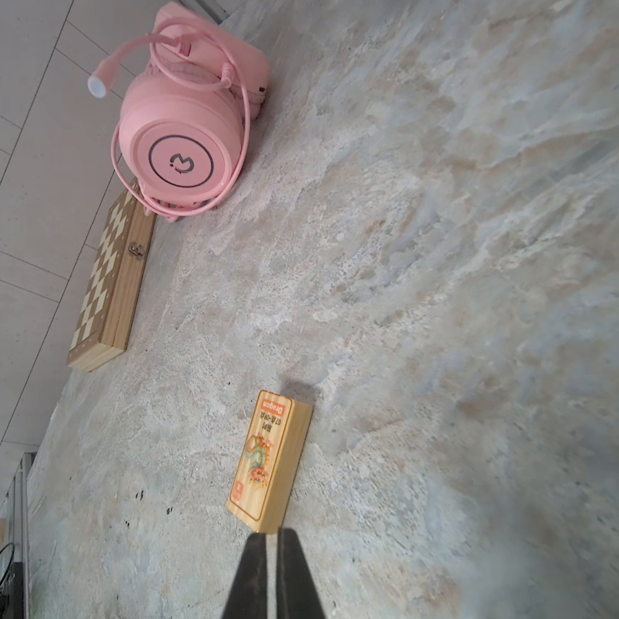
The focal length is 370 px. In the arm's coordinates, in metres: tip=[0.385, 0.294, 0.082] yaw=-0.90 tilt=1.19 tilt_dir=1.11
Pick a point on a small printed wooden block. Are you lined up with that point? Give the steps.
Small printed wooden block: at (263, 482)
Spot straight below the gripper: (398, 559)
Error right in the image ≈ -0.056 m
Error up in the image ≈ 0.031 m
Image right, in the arm's axes = (cos(yaw), sin(yaw)) = (cos(-0.90), sin(-0.90)) = (0.622, -0.783)
Image up, in the arm's axes = (-sin(yaw), cos(yaw)) = (0.783, 0.622)
Move = error right * image right + error up * image up = -0.056 * (0.622, -0.783) + 0.031 * (0.783, 0.622) = (-0.011, 0.063) m
New position = tip + move = (0.385, 0.294) + (-0.011, 0.063) = (0.374, 0.357) m
Length of the move = sqrt((-0.011)^2 + 0.063^2) = 0.064 m
Lined up (within 0.02 m)? 0.064 >= 0.02, so no
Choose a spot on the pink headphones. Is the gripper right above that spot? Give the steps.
Pink headphones: at (194, 99)
Spot straight below the gripper: (398, 559)
Error right in the image ≈ -0.067 m
Error up in the image ≈ 0.273 m
Image right, in the arm's axes = (cos(yaw), sin(yaw)) = (cos(-0.90), sin(-0.90)) = (0.622, -0.783)
Image up, in the arm's axes = (-sin(yaw), cos(yaw)) = (0.783, 0.622)
Move = error right * image right + error up * image up = -0.067 * (0.622, -0.783) + 0.273 * (0.783, 0.622) = (0.172, 0.222) m
New position = tip + move = (0.385, 0.294) + (0.172, 0.222) = (0.557, 0.516) m
Length of the move = sqrt(0.172^2 + 0.222^2) = 0.281 m
Lined up (within 0.02 m)? 0.281 >= 0.02, so no
